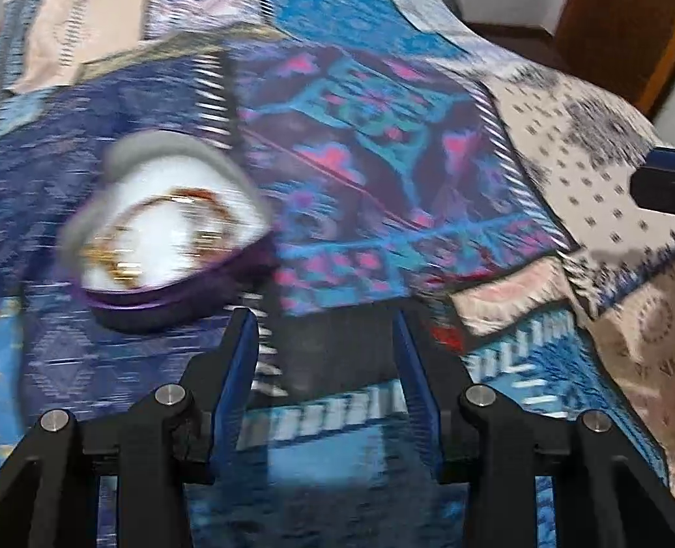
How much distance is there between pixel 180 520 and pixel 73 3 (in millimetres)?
618

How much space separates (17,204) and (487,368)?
27.4 centimetres

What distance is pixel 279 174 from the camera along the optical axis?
0.225 metres

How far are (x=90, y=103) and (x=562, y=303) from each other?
325 millimetres

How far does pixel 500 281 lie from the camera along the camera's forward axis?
214mm

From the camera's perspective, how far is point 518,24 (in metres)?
1.683

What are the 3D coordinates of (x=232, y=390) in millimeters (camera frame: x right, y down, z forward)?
(-23, 27, 86)

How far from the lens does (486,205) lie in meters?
0.250

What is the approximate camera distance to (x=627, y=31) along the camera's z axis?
1238mm

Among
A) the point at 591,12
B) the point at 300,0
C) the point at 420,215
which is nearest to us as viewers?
the point at 420,215

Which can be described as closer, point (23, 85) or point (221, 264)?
point (221, 264)

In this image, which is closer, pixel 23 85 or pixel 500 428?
pixel 500 428

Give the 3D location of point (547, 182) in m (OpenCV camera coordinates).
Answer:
(0.160, -0.064, 0.269)

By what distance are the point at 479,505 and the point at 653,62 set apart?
2.002 metres

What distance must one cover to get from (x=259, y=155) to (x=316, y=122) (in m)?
0.042

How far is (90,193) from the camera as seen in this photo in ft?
0.600

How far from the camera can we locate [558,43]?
5.491 ft

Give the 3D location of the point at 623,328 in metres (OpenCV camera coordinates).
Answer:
(0.173, 0.040, 0.197)

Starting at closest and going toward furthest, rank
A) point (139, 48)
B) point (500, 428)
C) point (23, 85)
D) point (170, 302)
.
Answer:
1. point (500, 428)
2. point (170, 302)
3. point (23, 85)
4. point (139, 48)

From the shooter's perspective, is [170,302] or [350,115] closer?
[170,302]

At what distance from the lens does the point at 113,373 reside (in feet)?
0.496

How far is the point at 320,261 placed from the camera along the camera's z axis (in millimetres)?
200

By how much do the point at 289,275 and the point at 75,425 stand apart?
13.5 cm
